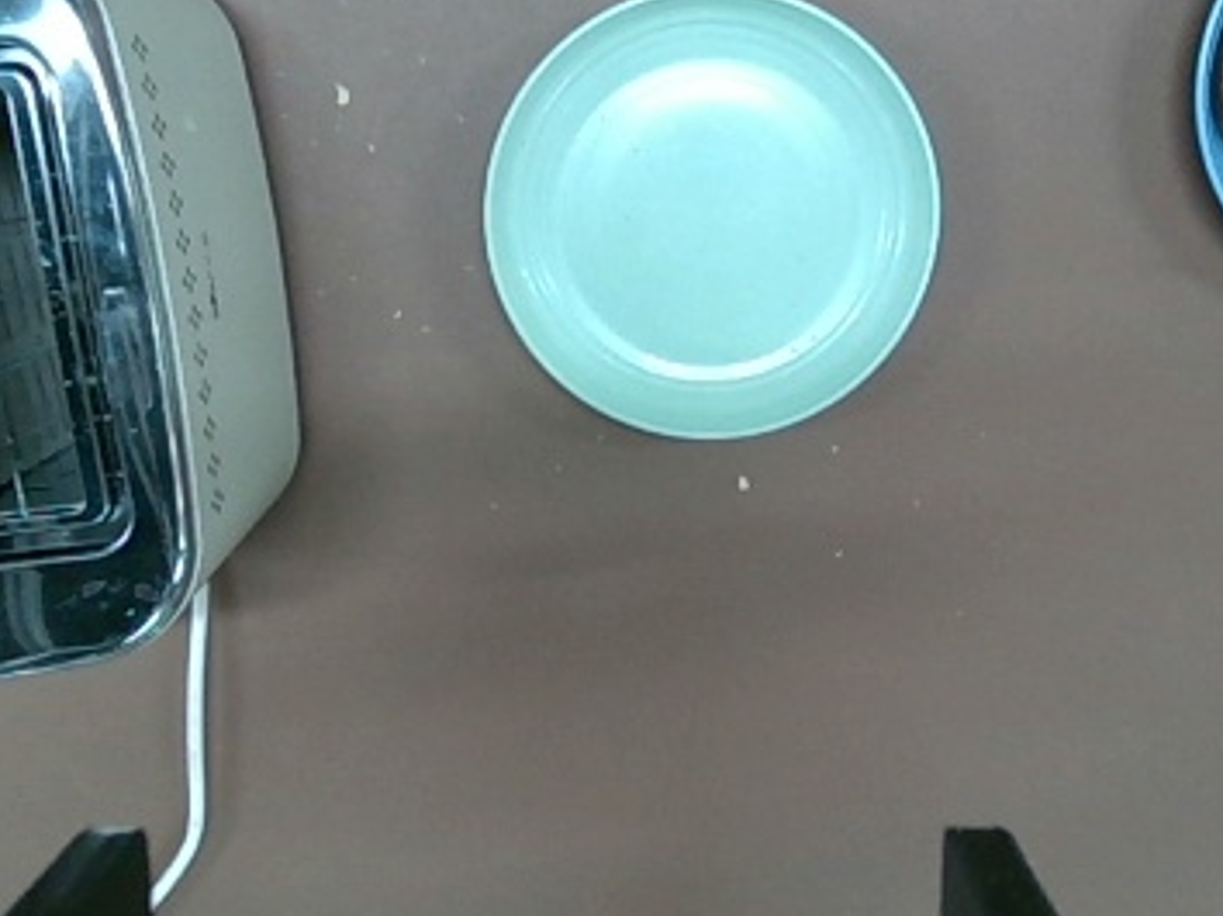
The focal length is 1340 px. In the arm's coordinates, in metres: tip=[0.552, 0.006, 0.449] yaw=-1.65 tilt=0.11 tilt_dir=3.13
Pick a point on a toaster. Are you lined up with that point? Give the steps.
Toaster: pixel (195, 271)
Where the gripper would land: (605, 287)
Offset right in the image ≈ -0.141 m
Offset up in the image ≈ 0.030 m
Image right, in the arm's axes = (cos(yaw), sin(yaw)) = (cos(-1.65), sin(-1.65)) = (-0.079, -0.997)
Image up, in the arm's axes = (-sin(yaw), cos(yaw)) = (0.997, -0.079)
Move = offset right × image right + offset up × image up = -0.141 × (-0.079, -0.997) + 0.030 × (0.997, -0.079) = (0.041, 0.138) m
New position = tip + move = (0.552, 0.006) + (0.041, 0.138) = (0.593, 0.144) m
Distance to move = √(0.041² + 0.138²) = 0.144 m
Lined up (within 0.02 m)? 0.144 ≥ 0.02, so no
